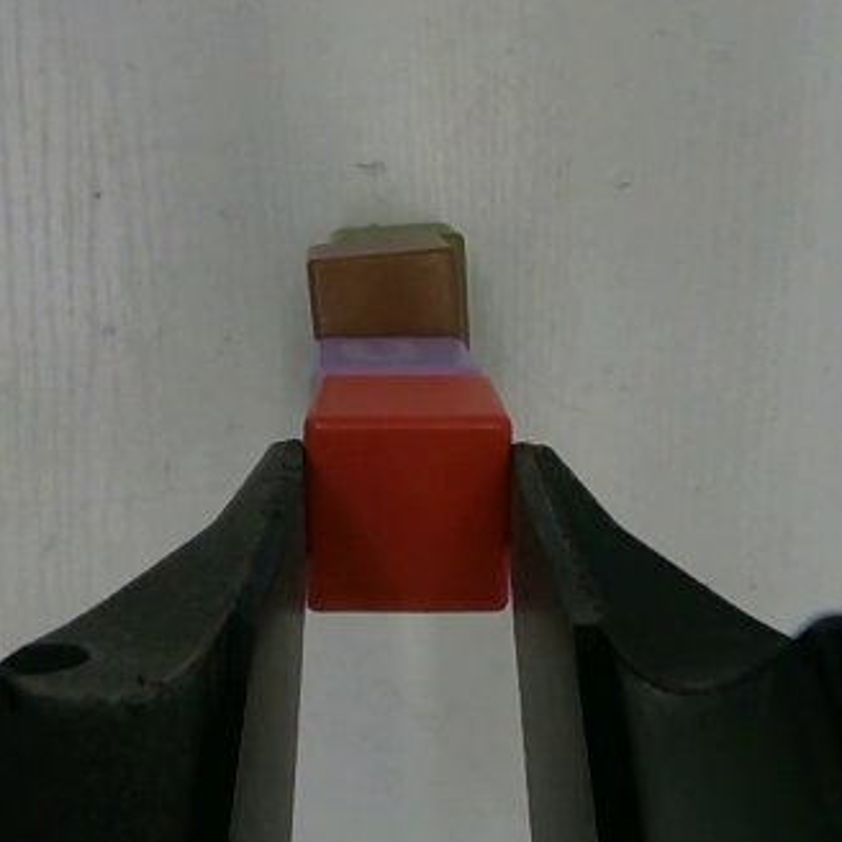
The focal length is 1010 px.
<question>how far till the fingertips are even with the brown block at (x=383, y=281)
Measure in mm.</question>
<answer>I'd say 55 millimeters.</answer>
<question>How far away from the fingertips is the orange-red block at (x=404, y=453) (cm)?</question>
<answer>0.7 centimeters away.</answer>
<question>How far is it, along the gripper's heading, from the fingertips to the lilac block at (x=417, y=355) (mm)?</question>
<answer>Approx. 32 millimeters.</answer>
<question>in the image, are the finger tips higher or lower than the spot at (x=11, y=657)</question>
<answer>In the image, the finger tips appear higher than the spot at (x=11, y=657).</answer>
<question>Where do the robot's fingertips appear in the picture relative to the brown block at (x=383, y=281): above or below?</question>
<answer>In the picture, the robot's fingertips are below the brown block at (x=383, y=281).</answer>
